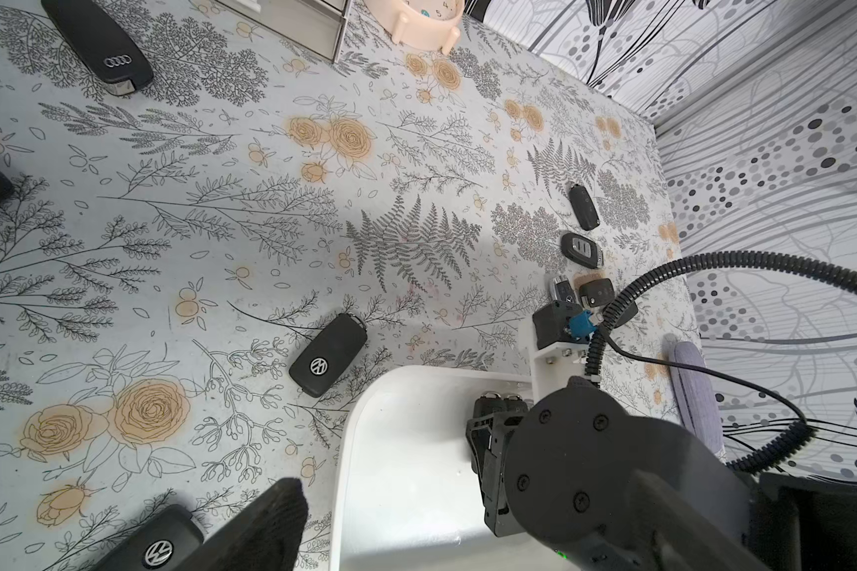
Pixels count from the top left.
Prompt: Would the VW fob near (329,355) go between two walls 2.3cm apart?
[1] No
[2] Yes
Response: 1

Prompt: Can you measure the Audi fob near (99,43) to the VW fob near (329,355)?
[1] 13.2cm
[2] 25.6cm
Response: 2

Prompt: what is distance of the Audi fob near (99,43) to the camera
[1] 23.1cm
[2] 16.1cm
Response: 1

Prompt: camera to the VW fob near (329,355) distance pls
[1] 63.0cm
[2] 17.3cm
[3] 41.0cm
[4] 26.6cm
Response: 4

